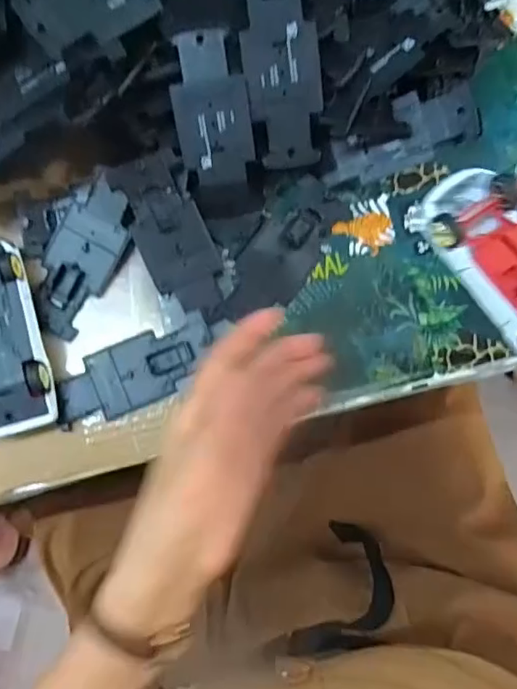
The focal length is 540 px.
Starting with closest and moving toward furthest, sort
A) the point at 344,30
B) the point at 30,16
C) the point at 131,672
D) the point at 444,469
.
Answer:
the point at 131,672 < the point at 30,16 < the point at 344,30 < the point at 444,469

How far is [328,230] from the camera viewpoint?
399mm

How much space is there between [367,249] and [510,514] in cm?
33.5

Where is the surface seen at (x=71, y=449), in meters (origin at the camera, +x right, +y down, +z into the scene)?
(-0.131, 0.073, 0.382)

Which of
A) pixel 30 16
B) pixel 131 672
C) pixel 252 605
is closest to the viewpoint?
pixel 131 672

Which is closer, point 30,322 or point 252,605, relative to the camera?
point 30,322

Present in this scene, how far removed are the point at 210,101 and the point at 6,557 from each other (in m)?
0.970

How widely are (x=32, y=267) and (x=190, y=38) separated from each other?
7.38 inches

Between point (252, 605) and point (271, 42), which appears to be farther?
point (252, 605)

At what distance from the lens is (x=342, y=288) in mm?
399

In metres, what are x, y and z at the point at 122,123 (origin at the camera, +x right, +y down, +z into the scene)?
(-0.091, -0.148, 0.361)

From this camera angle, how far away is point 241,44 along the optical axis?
33.8 cm

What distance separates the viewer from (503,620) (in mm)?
452

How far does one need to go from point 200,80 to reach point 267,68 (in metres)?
0.044

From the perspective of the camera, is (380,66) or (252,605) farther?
(252,605)

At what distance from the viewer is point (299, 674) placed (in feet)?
0.844

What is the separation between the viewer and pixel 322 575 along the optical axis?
0.442m

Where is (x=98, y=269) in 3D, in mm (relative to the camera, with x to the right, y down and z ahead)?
(-113, -54, 385)

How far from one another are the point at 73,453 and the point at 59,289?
11.6cm

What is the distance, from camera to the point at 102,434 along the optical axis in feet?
1.261

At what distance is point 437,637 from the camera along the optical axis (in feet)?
1.332

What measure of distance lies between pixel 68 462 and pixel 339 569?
229mm

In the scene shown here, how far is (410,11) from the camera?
14.12 inches
